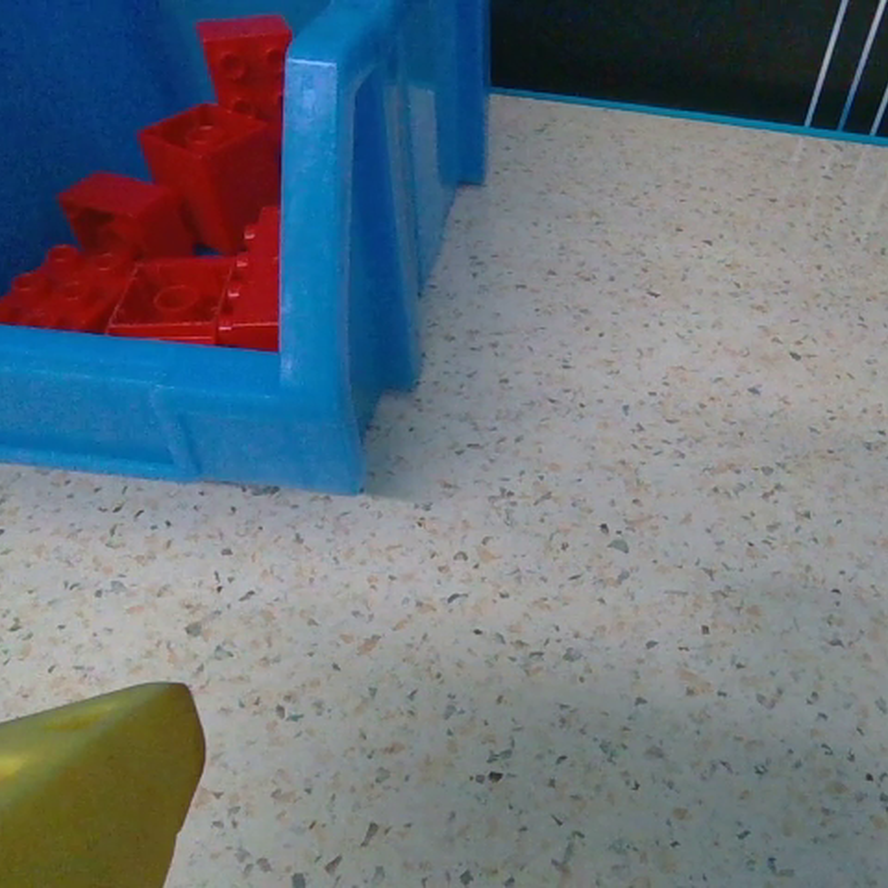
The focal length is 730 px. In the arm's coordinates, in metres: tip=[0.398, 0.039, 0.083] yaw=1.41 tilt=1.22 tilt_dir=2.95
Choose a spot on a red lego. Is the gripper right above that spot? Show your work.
Red lego: pixel (110, 208)
Going straight down, the gripper lands at: (533, 869)
Error right in the image ≈ -0.144 m
Error up in the image ≈ 0.185 m
Image right, in the arm's axes = (cos(yaw), sin(yaw)) = (cos(1.41), sin(1.41)) = (0.160, 0.987)
Image up, in the arm's axes = (-sin(yaw), cos(yaw)) = (-0.987, 0.160)
Move = error right * image right + error up * image up = -0.144 * (0.160, 0.987) + 0.185 * (-0.987, 0.160) = (-0.206, -0.113) m
Goal = tip + move = (0.398, 0.039) + (-0.206, -0.113) = (0.192, -0.074) m
Distance to move = sqrt((-0.206)^2 + (-0.113)^2) = 0.235 m
Lined up (within 0.02 m)? 0.235 >= 0.02, so no
